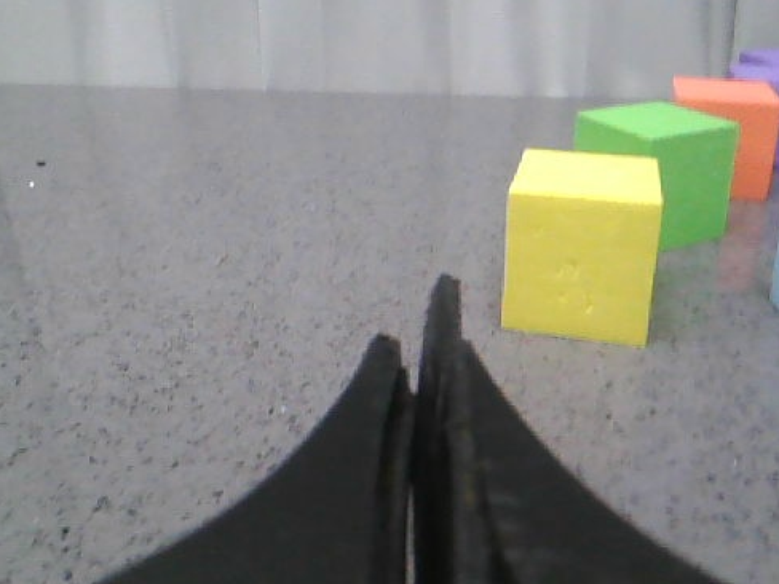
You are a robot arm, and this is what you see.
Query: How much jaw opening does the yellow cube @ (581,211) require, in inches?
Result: 2.3
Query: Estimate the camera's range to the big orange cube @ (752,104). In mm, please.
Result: 464
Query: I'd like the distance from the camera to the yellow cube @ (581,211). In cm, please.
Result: 30.7
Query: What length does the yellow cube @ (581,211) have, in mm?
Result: 82
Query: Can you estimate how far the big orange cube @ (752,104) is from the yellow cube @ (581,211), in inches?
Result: 8.4
